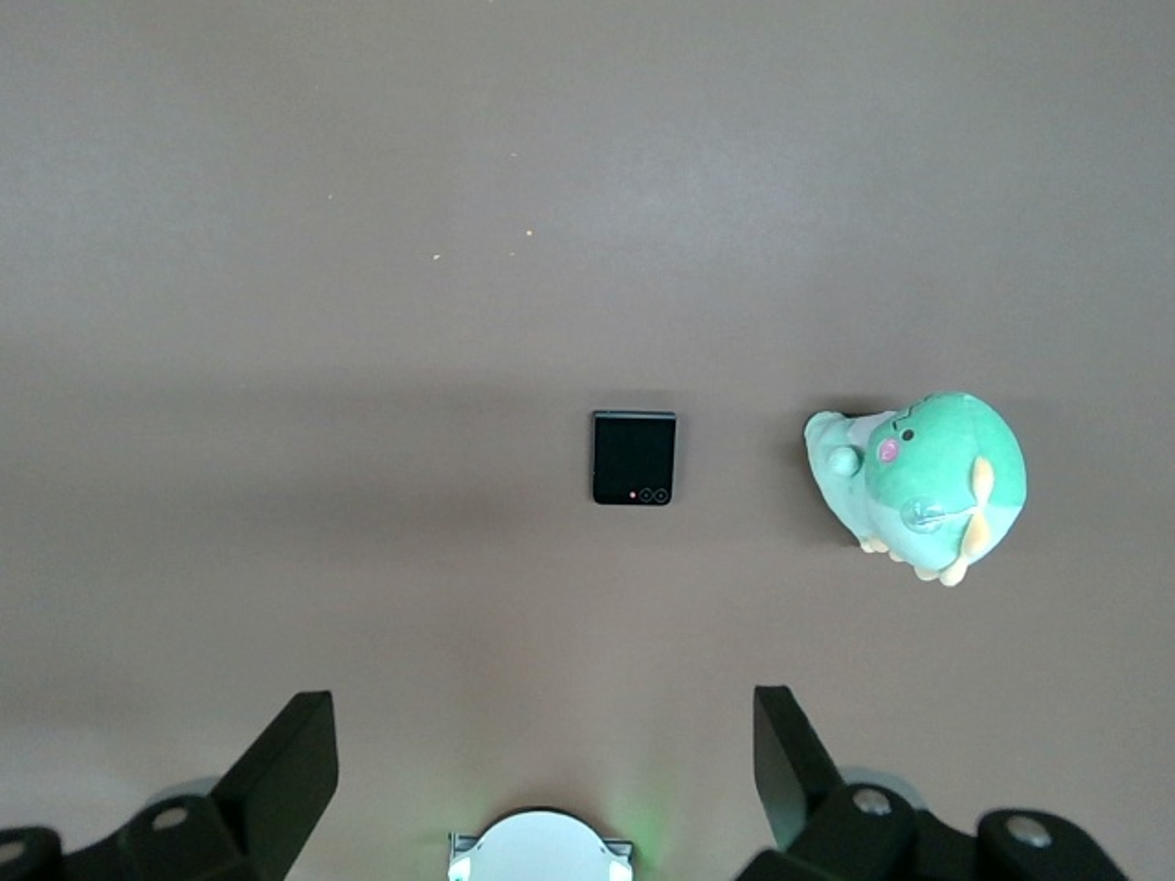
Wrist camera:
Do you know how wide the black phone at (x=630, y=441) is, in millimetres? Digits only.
69
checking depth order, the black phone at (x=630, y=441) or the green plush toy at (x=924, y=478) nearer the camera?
green plush toy
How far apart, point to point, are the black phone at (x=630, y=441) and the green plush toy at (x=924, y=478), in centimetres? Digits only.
24.3
